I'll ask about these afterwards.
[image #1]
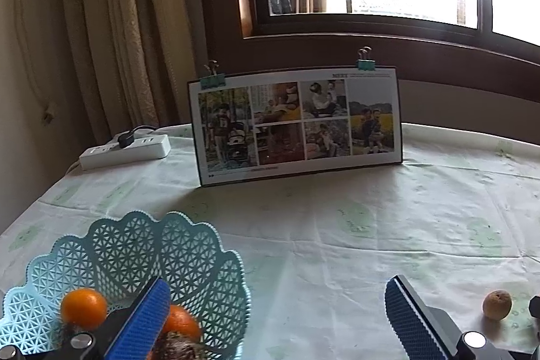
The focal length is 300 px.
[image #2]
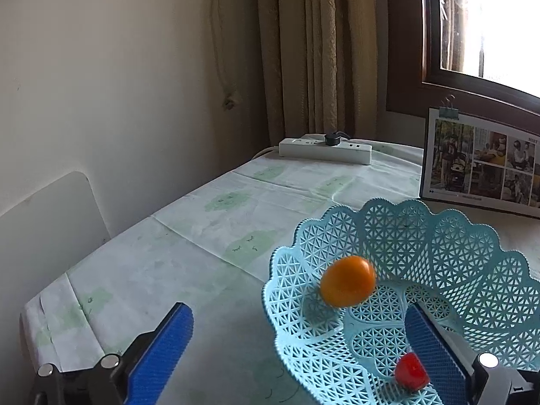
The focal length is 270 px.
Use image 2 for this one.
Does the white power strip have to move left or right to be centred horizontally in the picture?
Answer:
left
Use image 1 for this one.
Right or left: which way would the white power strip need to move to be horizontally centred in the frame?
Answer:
right
